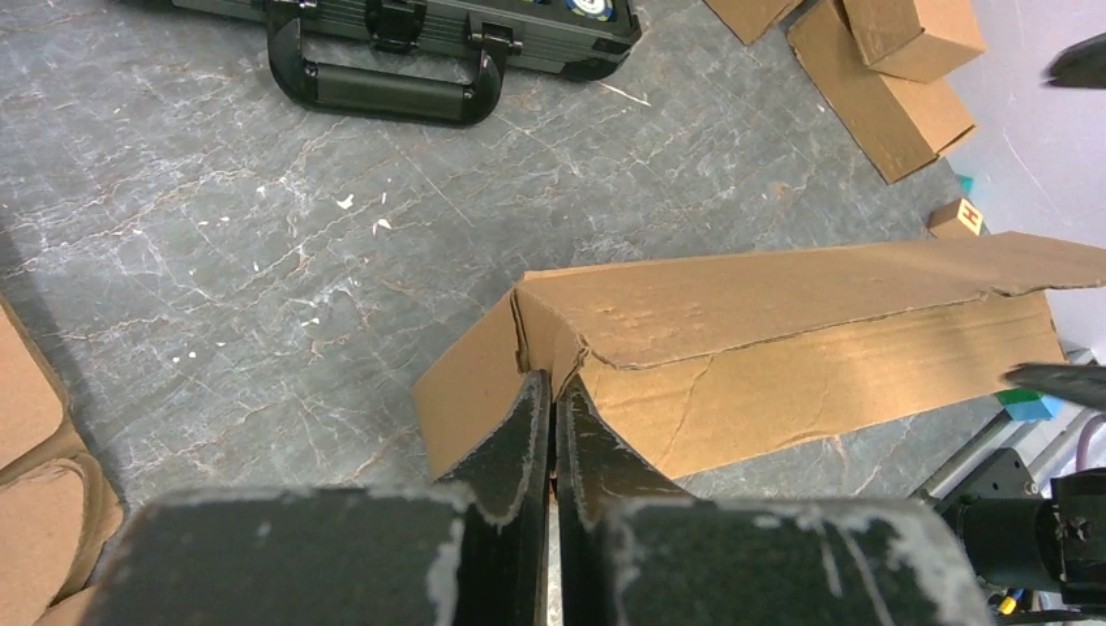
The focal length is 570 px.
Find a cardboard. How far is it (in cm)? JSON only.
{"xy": [920, 38], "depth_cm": 45.5}
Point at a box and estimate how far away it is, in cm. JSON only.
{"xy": [742, 322], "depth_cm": 14.2}
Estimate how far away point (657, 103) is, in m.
0.460
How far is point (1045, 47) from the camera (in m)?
0.544
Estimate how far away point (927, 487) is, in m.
0.449
